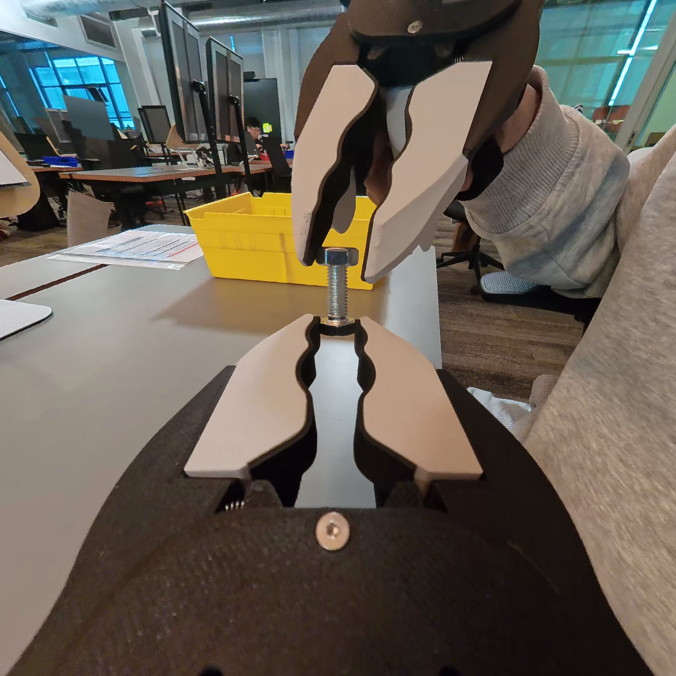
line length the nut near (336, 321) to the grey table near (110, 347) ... 30.8 cm
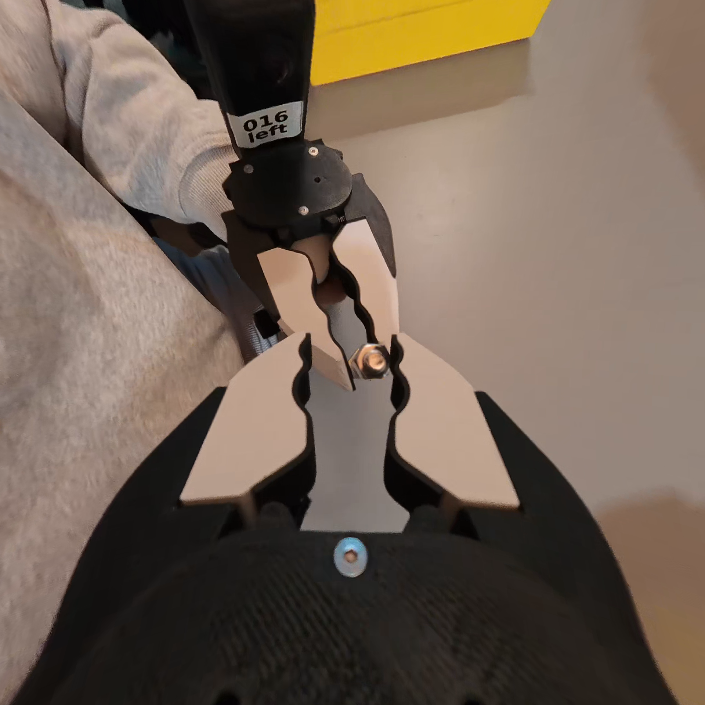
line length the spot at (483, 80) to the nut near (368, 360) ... 40.8 cm
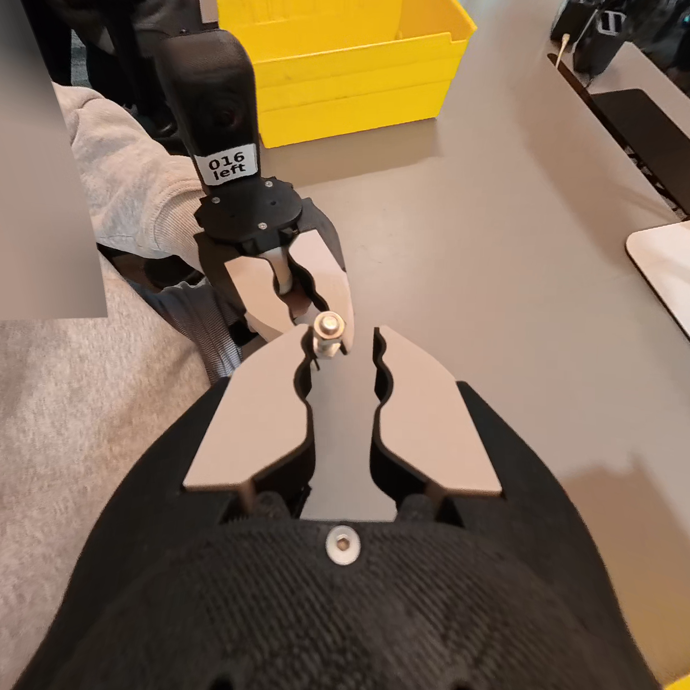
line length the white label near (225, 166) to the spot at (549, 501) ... 23.6 cm
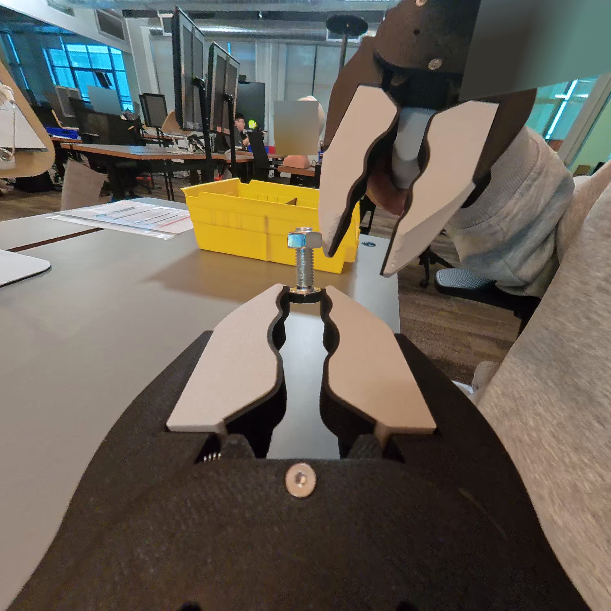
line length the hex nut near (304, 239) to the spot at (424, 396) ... 8.2 cm
